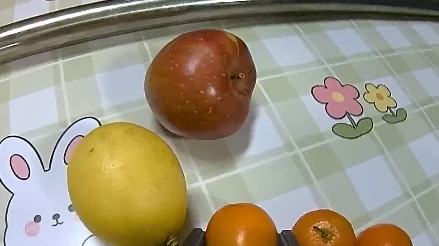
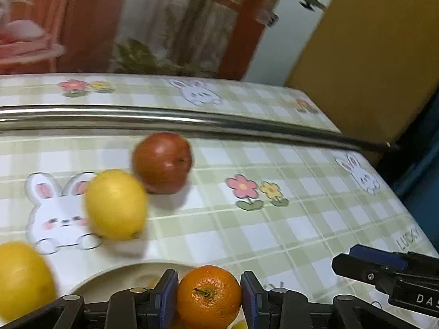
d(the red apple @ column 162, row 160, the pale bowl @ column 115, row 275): 0.111 metres
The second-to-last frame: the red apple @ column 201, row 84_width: 0.060 metres
